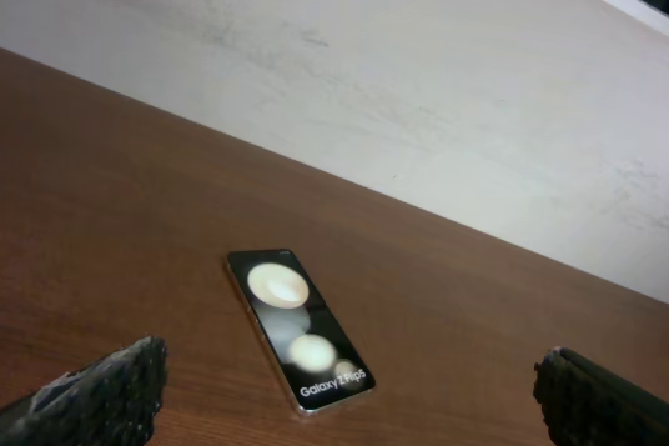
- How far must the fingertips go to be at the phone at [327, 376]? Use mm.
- around 226 mm
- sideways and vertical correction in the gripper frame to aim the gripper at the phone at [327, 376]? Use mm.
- 24 mm left, 165 mm down
